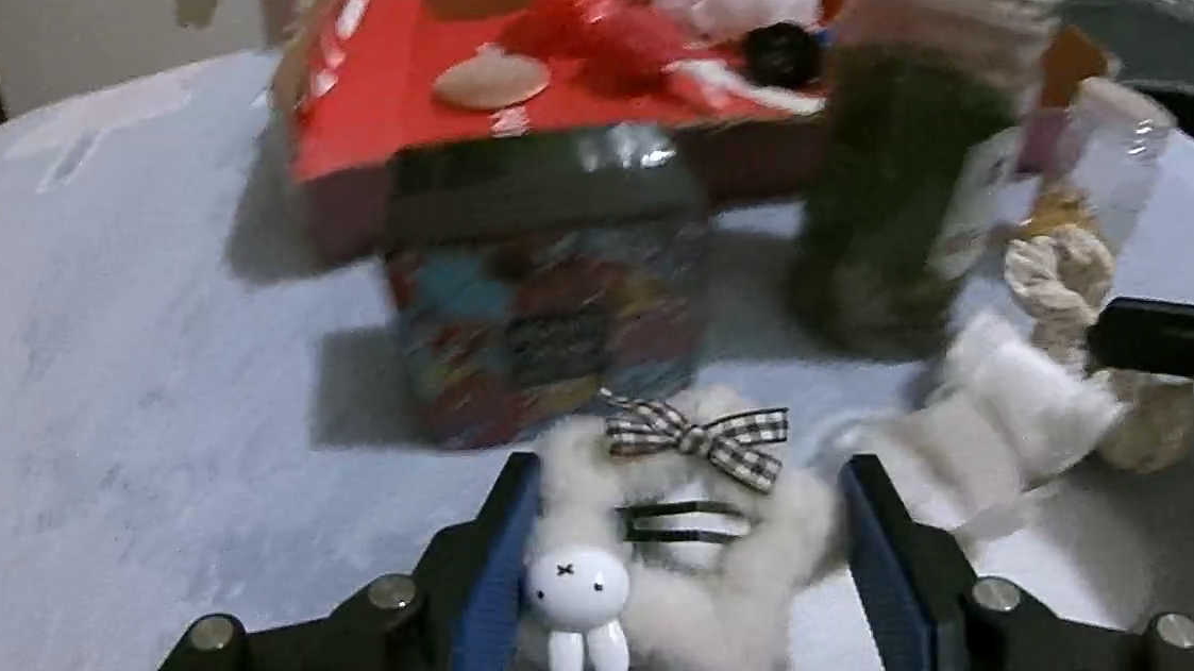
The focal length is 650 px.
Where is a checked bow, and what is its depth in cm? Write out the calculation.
Pixel: (700, 438)
Edge pixels: (609, 440), (773, 451)
Size in the image = √((773 - 609)² + (451 - 440)²) = 164 px
Actual size ≈ 3.0 cm
Depth = focal length × actual size / size in the image = 650 × 3.0 / 164 = 11.9 cm
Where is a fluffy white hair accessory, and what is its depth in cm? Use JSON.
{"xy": [691, 574], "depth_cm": 10.2}
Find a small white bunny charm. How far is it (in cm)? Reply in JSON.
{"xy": [575, 603], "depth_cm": 8.7}
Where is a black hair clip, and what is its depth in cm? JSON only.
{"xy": [685, 522], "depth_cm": 11.0}
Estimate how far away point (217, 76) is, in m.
0.322
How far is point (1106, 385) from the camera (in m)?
0.157
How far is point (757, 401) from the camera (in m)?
0.176
